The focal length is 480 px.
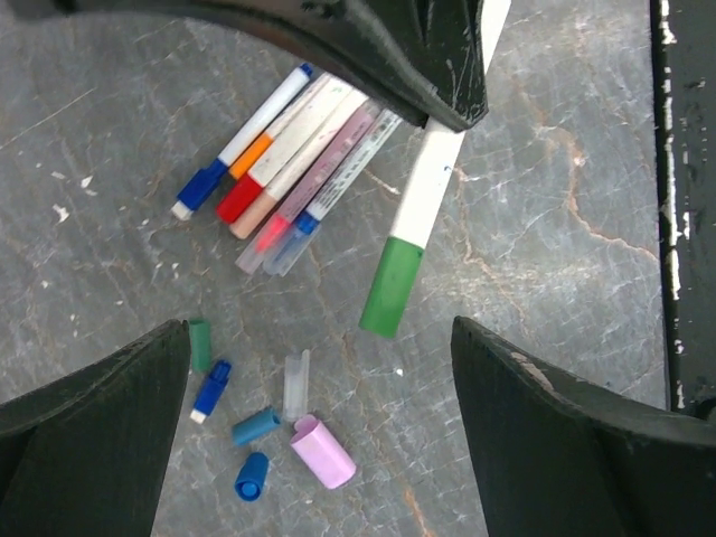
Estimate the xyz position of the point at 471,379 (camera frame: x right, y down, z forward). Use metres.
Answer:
(0.030, 0.029, 0.130)

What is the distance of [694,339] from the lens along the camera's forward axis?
302 mm

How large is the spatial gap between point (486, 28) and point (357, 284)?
0.168 metres

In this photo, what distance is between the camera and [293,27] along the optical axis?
108mm

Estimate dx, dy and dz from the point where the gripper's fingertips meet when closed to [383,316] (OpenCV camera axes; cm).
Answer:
(2.0, -0.4, 0.2)

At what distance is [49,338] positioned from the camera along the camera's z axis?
0.291 m

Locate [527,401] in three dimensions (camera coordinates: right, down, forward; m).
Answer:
(0.032, 0.025, 0.095)

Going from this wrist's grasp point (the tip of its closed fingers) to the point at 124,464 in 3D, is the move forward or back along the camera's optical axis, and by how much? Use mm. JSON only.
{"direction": "back", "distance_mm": 52}

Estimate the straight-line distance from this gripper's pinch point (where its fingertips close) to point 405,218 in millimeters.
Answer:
44

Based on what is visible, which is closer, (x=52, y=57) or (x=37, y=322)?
(x=52, y=57)

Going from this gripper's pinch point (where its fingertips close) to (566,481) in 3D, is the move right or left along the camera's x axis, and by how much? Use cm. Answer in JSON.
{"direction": "right", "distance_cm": 4.6}

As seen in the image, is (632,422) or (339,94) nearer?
(632,422)

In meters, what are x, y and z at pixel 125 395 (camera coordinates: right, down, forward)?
(-0.048, 0.026, 0.097)

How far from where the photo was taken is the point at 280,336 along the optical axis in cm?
29.6

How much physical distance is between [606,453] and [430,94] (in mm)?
97

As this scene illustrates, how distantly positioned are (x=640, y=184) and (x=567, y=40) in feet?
0.299

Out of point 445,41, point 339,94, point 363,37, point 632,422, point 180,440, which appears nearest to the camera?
point 632,422

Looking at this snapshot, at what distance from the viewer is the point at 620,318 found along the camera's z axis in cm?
30.0

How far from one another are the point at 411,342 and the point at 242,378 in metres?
0.108

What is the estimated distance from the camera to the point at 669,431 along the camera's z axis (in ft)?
0.230

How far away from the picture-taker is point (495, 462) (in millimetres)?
113

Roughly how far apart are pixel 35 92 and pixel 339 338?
231mm

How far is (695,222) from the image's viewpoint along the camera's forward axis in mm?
292

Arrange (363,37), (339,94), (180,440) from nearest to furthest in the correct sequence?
(363,37) < (339,94) < (180,440)

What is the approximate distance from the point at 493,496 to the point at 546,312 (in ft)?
0.662

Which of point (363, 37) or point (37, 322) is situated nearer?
point (363, 37)

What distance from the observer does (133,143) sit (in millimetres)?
275
